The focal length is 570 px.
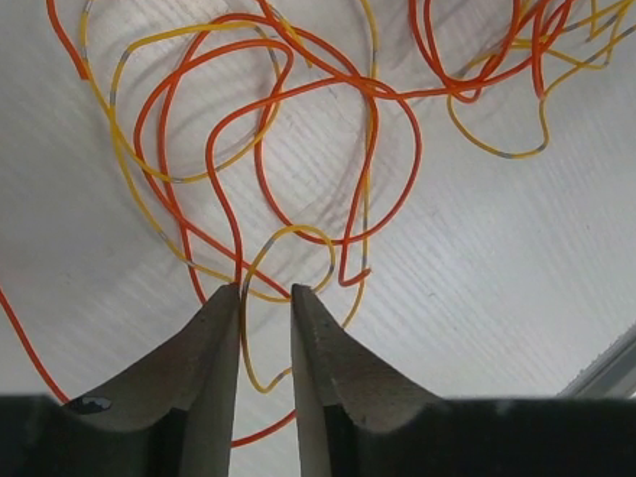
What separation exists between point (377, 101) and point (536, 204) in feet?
0.291

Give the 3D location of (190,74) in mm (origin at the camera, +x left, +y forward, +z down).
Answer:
(40, 172, -50)

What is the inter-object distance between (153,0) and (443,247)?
141 mm

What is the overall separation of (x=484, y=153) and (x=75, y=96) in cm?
14.9

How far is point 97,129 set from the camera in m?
0.167

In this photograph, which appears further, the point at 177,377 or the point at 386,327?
the point at 386,327

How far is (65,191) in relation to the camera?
0.558 feet

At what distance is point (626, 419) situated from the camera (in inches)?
1.40

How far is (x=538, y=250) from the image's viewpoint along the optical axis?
0.835ft

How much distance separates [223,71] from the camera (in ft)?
0.576

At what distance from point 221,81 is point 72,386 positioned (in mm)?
119

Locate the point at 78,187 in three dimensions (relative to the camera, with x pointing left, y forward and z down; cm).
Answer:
(7.6, 17.1, -1.6)

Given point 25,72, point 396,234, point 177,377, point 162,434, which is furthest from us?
point 396,234

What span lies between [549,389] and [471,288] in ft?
0.283

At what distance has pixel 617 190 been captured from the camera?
0.259 metres

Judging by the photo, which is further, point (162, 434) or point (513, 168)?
point (513, 168)

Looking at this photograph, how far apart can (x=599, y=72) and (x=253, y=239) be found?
0.150 meters

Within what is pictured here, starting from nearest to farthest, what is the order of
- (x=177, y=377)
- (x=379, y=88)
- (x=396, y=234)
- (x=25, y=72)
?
(x=177, y=377) < (x=25, y=72) < (x=379, y=88) < (x=396, y=234)

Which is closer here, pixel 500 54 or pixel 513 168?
pixel 500 54

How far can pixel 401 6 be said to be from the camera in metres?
0.190

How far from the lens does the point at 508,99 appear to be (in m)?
0.220

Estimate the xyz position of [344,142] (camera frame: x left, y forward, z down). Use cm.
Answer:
(-0.8, 20.0, -3.3)

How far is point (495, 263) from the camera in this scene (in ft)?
0.813
